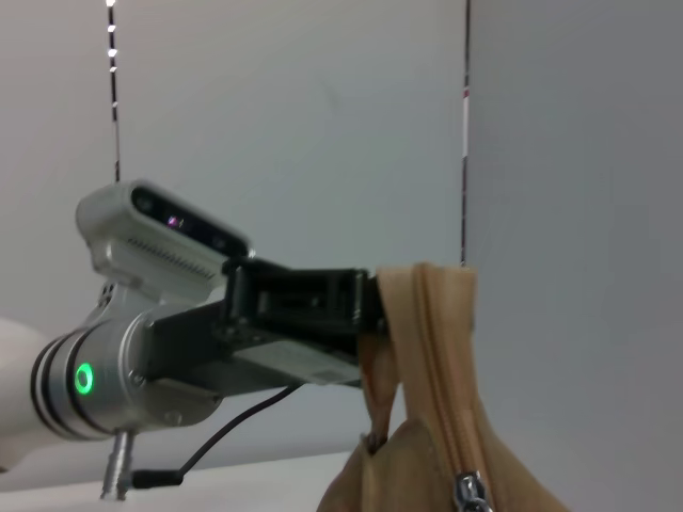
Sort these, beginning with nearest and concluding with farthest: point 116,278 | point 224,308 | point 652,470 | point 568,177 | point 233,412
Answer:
point 224,308 → point 116,278 → point 652,470 → point 568,177 → point 233,412

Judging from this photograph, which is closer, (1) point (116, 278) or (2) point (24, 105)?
(1) point (116, 278)

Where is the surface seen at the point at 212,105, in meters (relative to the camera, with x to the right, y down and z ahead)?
(-0.149, -0.168, 0.714)

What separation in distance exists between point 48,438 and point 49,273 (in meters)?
0.389

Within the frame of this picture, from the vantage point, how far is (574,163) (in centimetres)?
63.7

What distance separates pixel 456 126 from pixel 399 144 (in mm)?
78

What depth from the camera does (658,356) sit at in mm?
545

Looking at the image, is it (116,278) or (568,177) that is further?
(568,177)

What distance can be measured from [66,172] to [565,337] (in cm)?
54.0

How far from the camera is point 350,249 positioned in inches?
30.71

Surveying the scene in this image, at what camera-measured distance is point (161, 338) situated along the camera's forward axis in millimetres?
273

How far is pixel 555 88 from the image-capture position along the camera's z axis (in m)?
0.661

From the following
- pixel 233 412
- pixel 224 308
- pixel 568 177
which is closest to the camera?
pixel 224 308

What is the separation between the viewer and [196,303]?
38.3cm

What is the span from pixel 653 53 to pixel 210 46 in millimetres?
439

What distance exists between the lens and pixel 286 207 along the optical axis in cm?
75.1

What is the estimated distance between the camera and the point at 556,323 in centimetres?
66.7

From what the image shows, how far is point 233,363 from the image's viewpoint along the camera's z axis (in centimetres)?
24.3

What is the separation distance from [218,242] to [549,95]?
44.1 centimetres

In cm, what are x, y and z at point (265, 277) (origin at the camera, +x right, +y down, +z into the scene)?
(-2.8, 0.7, 21.7)

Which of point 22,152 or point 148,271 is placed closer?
point 148,271

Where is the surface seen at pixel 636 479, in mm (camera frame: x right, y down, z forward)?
(251, 194, 569)

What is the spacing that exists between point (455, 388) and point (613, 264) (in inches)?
17.85
